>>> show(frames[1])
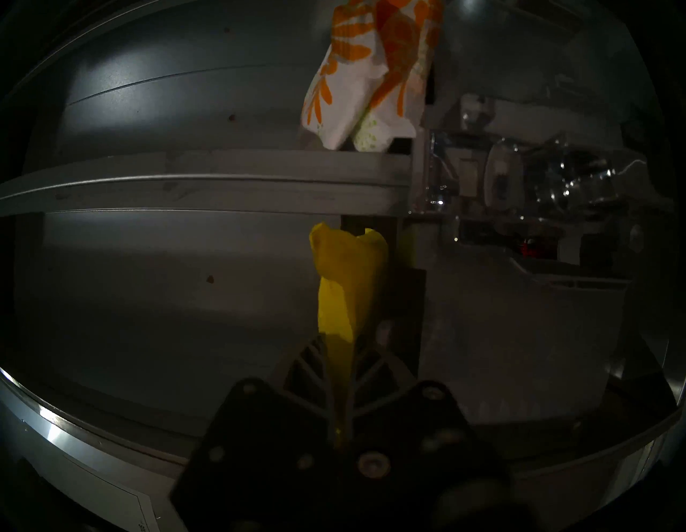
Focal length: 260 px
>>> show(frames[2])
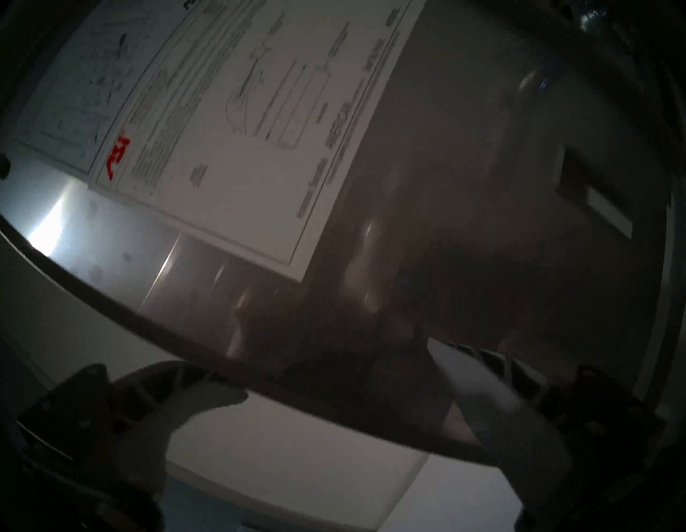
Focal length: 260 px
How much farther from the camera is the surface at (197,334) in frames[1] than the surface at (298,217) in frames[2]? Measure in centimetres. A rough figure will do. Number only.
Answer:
7
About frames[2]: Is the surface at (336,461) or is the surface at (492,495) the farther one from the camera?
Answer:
surface at (336,461)
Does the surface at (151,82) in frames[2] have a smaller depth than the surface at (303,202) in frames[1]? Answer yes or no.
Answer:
no
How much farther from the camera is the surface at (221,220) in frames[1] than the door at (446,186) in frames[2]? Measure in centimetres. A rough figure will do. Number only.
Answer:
7
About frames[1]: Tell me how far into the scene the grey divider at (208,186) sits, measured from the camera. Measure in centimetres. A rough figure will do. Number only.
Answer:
10
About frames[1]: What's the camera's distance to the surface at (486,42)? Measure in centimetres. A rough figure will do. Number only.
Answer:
9
